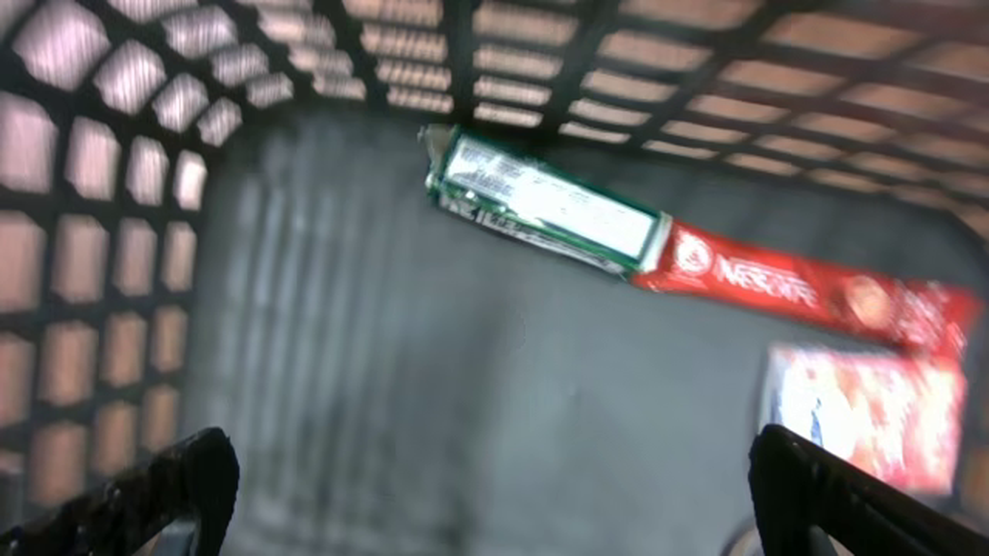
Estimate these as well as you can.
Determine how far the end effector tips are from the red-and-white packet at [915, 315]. 24.2 cm
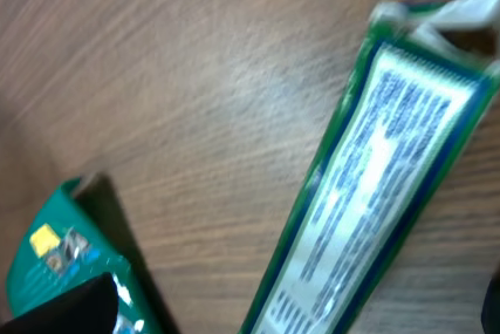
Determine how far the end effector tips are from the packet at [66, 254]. 16.0 cm
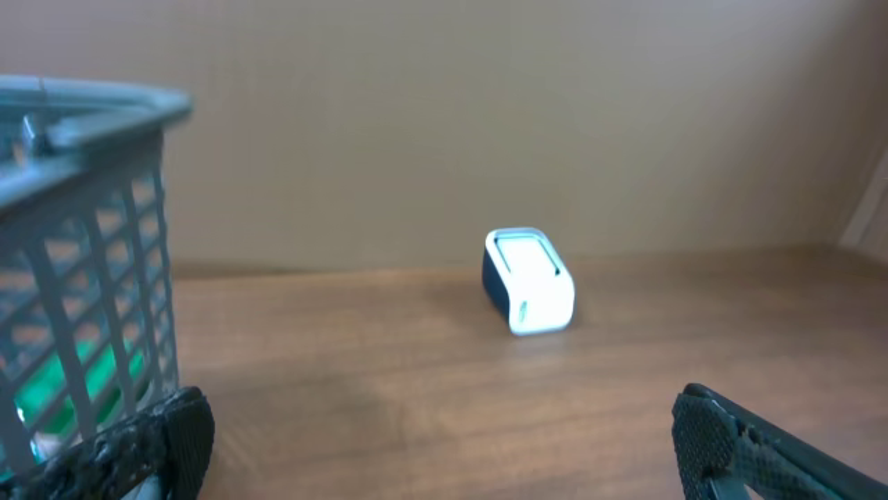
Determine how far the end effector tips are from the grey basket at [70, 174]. 17.1 cm
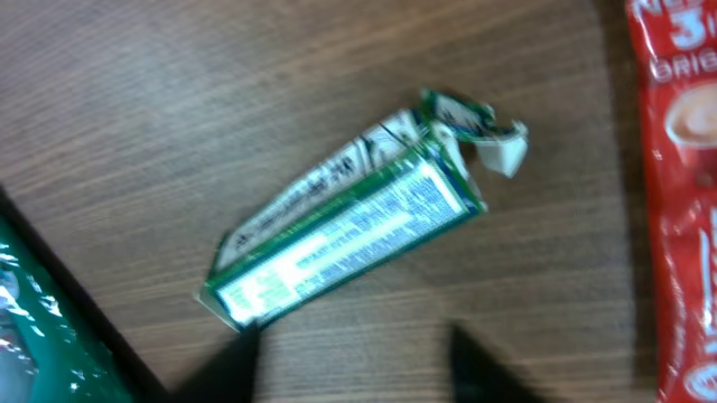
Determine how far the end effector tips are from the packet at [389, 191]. 3.8 cm
